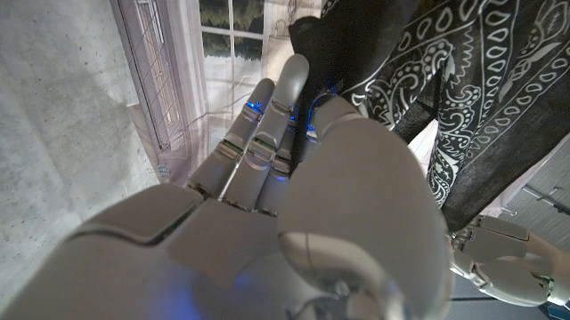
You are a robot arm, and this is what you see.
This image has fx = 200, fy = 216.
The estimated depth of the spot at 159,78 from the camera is 590 millimetres.
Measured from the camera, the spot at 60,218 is 513 millimetres away.
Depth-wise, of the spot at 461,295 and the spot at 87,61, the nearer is the spot at 87,61.
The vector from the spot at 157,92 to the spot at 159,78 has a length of 44 millimetres.
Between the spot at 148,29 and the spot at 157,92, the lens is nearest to the spot at 148,29.
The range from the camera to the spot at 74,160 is 539 millimetres.
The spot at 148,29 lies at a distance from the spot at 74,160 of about 383 millimetres.
